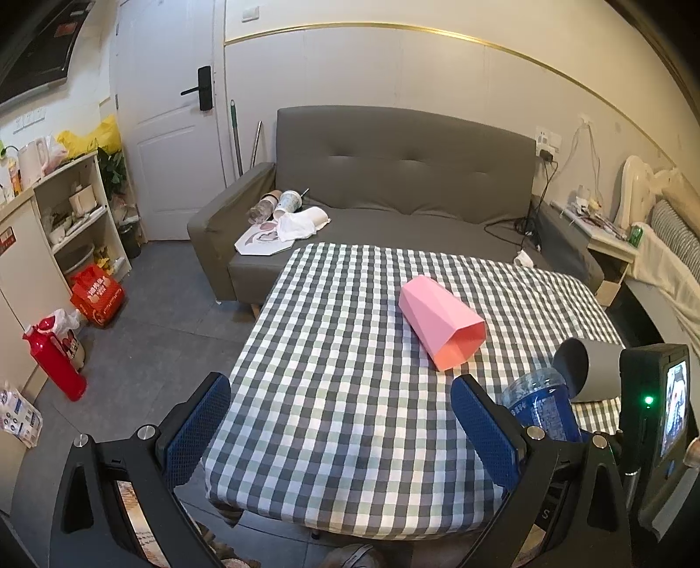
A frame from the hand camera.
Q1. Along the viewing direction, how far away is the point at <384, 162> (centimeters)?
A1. Roughly 98.7cm.

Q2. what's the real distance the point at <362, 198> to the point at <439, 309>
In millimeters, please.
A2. Around 932mm.

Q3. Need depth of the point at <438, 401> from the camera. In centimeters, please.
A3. I'd say 22.9cm.

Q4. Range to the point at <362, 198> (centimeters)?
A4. About 107.2cm.

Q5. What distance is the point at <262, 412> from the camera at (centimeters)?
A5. 21.9cm.

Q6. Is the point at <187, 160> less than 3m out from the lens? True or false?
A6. True.

